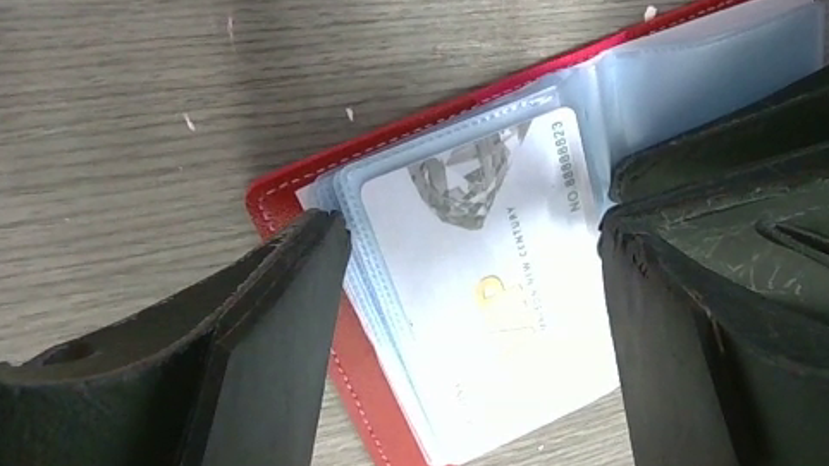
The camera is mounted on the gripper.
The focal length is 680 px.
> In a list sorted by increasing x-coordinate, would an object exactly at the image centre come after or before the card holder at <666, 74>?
Before
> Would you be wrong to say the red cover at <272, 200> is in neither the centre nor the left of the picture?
Yes
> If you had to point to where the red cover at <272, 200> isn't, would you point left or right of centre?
Right
